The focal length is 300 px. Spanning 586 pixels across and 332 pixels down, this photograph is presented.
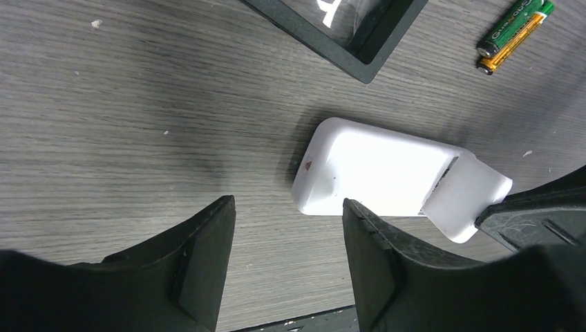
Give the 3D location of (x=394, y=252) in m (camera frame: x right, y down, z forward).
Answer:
(0.027, 0.022, 0.078)

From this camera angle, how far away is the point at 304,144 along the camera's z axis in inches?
6.28

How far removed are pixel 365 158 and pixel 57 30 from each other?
0.137 metres

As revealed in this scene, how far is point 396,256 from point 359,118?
10.2 centimetres

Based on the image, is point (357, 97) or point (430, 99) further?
point (430, 99)

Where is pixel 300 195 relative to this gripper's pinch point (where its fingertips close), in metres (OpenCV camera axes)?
(0.007, -0.003, 0.010)

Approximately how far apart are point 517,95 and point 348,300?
0.226 metres

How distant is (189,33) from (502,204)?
0.187m

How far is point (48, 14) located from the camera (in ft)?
0.300

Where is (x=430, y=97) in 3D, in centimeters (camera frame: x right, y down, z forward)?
(8.1, -4.0, 17.5)

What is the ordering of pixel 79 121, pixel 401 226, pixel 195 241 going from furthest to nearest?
1. pixel 401 226
2. pixel 79 121
3. pixel 195 241

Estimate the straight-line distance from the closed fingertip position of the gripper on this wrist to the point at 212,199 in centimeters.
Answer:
4.0

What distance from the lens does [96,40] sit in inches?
3.93

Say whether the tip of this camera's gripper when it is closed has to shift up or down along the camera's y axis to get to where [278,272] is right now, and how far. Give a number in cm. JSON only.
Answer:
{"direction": "down", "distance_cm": 6.0}

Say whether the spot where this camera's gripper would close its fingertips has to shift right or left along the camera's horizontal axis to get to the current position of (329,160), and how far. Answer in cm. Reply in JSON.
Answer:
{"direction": "right", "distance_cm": 2.1}

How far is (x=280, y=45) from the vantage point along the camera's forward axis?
0.407 ft

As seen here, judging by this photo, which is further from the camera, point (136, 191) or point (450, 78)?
point (450, 78)

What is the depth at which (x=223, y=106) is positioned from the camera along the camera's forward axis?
0.130 meters

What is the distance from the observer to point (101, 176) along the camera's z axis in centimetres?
12.7

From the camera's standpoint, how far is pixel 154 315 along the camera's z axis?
0.207ft

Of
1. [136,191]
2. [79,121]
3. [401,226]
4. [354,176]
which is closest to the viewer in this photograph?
[79,121]

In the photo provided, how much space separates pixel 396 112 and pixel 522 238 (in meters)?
0.108

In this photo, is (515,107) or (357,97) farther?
(515,107)

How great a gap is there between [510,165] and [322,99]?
212 mm

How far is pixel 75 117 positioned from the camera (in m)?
0.111

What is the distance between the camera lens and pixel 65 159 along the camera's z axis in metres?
0.118

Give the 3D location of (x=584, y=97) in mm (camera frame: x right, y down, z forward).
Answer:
(236, -56, 239)
